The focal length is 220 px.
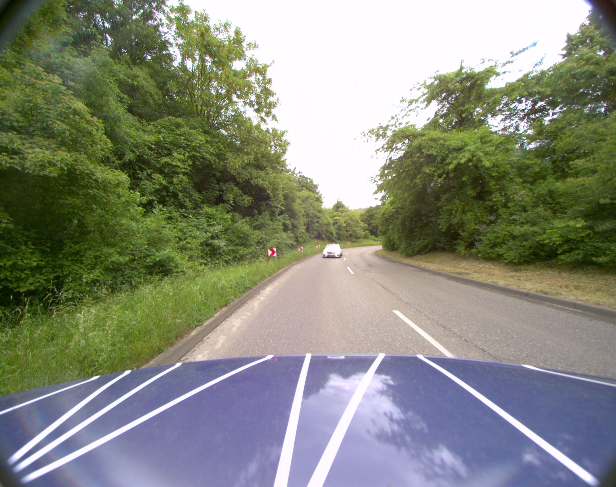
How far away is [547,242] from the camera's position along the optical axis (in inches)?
273

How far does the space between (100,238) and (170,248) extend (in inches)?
114

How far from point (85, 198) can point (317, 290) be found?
6.14m

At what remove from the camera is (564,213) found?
318 inches

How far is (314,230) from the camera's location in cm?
4306

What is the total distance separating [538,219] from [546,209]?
94cm

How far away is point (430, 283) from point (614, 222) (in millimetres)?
4847

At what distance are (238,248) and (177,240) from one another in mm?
3553

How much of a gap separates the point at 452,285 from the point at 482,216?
4.40 metres

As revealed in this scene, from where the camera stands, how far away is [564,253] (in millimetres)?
6450

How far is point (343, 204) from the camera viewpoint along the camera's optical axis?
204 ft

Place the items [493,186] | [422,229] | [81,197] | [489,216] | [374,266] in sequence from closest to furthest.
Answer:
[81,197], [493,186], [489,216], [374,266], [422,229]

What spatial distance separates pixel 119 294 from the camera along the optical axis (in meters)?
5.43

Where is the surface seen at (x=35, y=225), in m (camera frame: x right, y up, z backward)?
(-4.48, 0.33, -3.54)

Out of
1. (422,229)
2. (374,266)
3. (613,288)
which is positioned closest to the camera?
(613,288)

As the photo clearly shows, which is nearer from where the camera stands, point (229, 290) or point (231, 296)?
point (231, 296)

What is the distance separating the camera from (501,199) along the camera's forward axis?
9.42 m

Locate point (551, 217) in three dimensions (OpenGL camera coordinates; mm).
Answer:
(8031, 932, -7164)

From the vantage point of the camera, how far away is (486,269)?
930 centimetres

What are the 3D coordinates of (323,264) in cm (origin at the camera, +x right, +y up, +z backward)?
(109, -140, -1660)

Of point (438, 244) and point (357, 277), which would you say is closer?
point (357, 277)

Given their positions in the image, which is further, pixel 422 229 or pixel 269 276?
pixel 422 229

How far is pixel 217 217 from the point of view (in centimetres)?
1080
